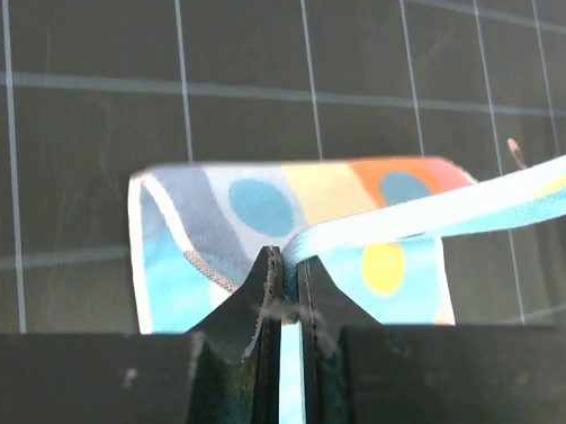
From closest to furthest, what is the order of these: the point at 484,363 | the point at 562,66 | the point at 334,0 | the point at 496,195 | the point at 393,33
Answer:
1. the point at 484,363
2. the point at 496,195
3. the point at 334,0
4. the point at 393,33
5. the point at 562,66

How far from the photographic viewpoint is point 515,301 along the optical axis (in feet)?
1.406

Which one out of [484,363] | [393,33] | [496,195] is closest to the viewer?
[484,363]

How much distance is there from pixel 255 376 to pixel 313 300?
0.176 feet

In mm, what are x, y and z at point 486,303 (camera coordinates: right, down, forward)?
(193, 87, 411)

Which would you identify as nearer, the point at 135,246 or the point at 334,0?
the point at 135,246

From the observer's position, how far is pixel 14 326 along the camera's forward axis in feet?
0.820

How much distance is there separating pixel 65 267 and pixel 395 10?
0.350 meters

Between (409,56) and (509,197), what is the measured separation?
0.250 meters

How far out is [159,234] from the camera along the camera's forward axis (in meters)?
0.284

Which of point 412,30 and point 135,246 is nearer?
point 135,246

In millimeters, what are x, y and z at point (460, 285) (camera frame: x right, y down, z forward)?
(163, 67, 399)

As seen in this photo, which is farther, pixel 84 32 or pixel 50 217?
pixel 84 32

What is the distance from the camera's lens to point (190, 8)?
31.8 cm

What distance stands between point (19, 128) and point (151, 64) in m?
0.091

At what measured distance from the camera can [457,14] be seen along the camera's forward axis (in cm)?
44.2

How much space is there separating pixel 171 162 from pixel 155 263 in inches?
2.69

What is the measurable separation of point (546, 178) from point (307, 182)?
15.0cm

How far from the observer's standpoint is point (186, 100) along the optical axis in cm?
30.9

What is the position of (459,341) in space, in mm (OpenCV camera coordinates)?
(14, 10, 33)

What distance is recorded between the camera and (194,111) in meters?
0.310

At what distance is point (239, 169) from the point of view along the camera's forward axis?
0.291 m

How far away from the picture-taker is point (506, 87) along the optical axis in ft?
1.517
